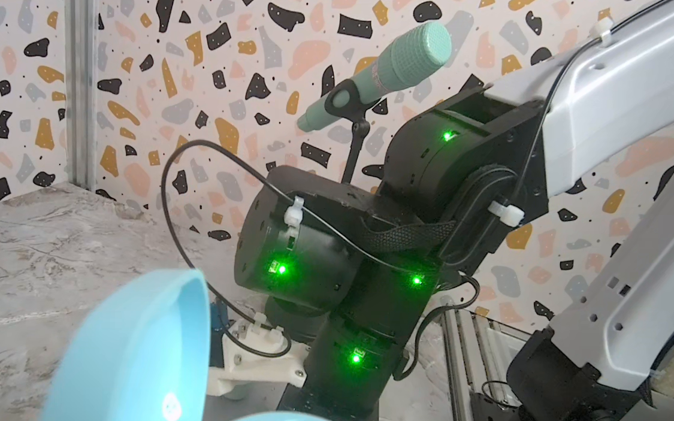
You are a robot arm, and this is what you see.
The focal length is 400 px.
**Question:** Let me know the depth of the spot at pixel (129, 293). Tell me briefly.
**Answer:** The depth is 6.6 centimetres.

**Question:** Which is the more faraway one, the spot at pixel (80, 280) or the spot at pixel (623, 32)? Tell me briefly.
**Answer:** The spot at pixel (80, 280) is farther.

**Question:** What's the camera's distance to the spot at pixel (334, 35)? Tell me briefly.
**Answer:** Somewhere near 65.1 centimetres.

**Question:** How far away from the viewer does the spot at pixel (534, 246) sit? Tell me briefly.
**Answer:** Maybe 68.8 centimetres.

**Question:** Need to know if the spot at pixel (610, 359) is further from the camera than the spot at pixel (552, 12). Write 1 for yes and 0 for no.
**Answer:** 0

